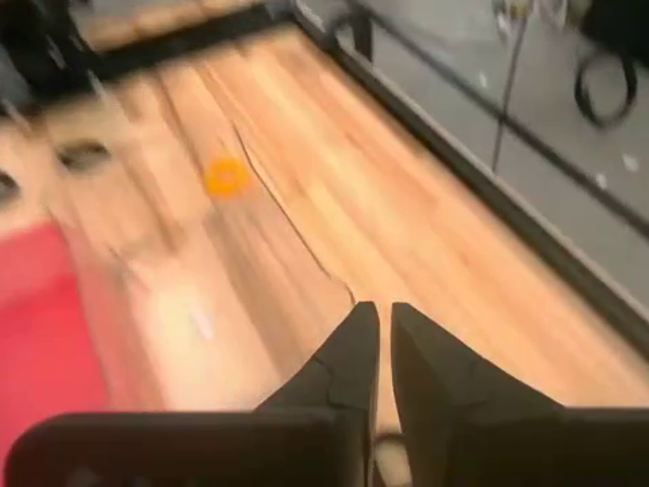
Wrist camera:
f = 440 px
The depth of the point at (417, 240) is 0.457 meters.
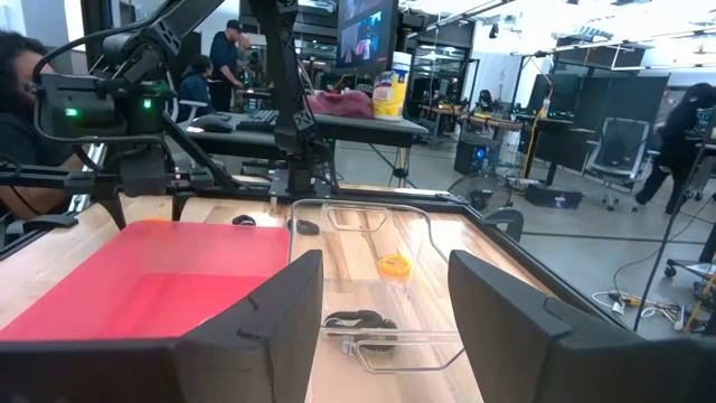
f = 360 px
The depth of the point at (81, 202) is 0.606 meters.
